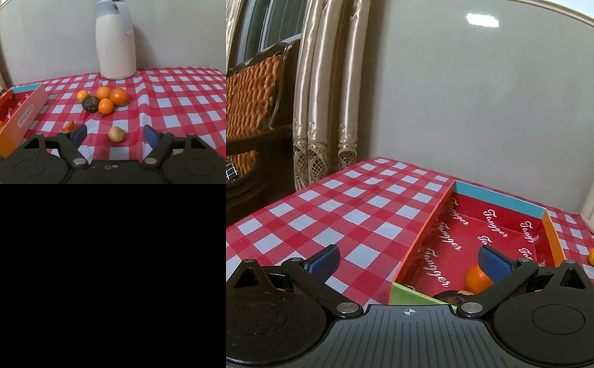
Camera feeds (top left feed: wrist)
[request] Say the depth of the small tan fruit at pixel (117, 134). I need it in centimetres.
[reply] 17.4 centimetres from the camera.
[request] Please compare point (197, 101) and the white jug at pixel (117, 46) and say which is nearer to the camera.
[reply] Point (197, 101) sits closer.
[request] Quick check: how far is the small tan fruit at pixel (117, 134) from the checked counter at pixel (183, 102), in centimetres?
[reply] Approximately 18.1 centimetres.
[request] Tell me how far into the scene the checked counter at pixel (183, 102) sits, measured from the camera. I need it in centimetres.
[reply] It's 24.9 centimetres away.
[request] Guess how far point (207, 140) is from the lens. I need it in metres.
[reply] I'd estimate 0.147 metres.
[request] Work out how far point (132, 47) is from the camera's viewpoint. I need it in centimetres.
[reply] It's 35.6 centimetres away.
